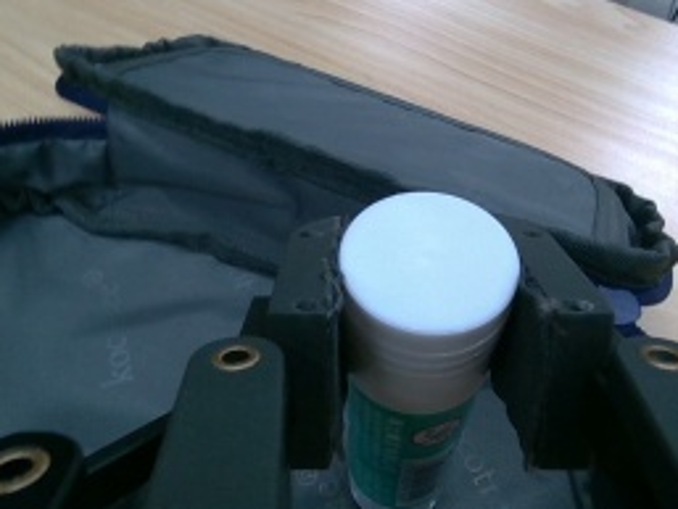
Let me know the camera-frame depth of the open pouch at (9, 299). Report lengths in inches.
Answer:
roughly 7.0 in
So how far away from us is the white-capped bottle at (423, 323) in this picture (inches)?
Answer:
roughly 3.1 in
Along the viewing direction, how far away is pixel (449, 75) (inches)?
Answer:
roughly 11.2 in
